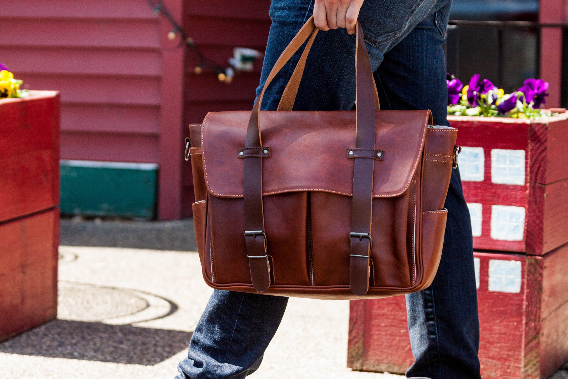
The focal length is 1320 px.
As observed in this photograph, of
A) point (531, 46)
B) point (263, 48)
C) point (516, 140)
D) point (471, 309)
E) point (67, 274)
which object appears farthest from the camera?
point (263, 48)

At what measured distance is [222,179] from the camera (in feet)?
8.46

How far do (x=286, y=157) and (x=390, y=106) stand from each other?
509 millimetres

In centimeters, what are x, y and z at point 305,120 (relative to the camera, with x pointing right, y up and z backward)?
(4, 14, -262)

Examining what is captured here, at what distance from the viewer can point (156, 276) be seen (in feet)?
20.5

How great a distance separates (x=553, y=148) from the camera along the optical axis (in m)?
3.77

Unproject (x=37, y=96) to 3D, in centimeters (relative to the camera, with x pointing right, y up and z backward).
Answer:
(-87, 33, -469)

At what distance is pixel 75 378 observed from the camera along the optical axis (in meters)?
3.90

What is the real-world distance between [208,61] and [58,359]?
4787 mm

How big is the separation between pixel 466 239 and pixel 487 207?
890 mm

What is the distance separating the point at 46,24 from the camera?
8.67m

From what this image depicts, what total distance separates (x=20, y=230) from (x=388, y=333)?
4.42ft

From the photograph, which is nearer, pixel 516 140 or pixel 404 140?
pixel 404 140

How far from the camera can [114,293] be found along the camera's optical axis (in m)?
5.66

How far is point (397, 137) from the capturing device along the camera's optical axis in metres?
2.53

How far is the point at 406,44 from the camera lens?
290 cm

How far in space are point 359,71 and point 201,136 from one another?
1.17 ft

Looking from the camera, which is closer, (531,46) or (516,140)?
(516,140)

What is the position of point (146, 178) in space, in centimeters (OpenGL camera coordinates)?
(-89, 7, -854)

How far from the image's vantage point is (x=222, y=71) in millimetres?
8922

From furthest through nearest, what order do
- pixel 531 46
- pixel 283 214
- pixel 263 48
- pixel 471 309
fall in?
pixel 263 48 → pixel 531 46 → pixel 471 309 → pixel 283 214

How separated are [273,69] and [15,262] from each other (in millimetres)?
2170

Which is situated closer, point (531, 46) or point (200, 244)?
point (200, 244)
